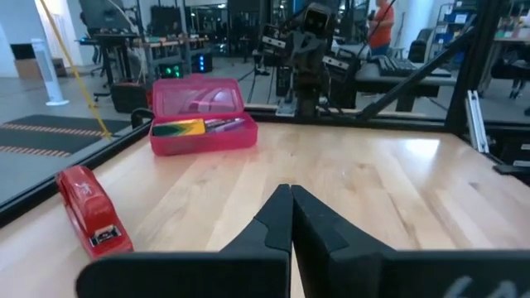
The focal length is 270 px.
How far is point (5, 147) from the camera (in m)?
2.490
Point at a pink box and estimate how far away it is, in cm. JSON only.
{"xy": [195, 98], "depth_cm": 65.9}
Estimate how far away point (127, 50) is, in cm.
370.9
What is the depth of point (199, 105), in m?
0.650
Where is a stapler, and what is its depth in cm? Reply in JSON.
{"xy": [98, 227], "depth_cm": 26.7}
